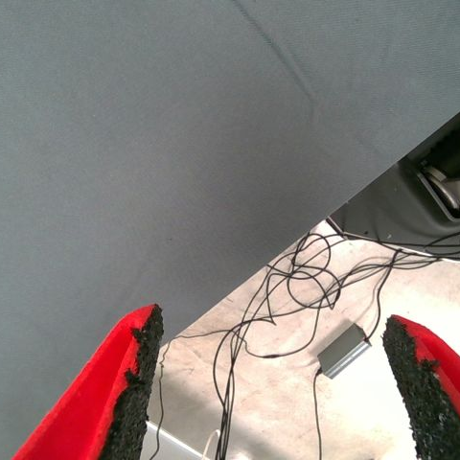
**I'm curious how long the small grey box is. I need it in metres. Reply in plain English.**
around 0.22 m

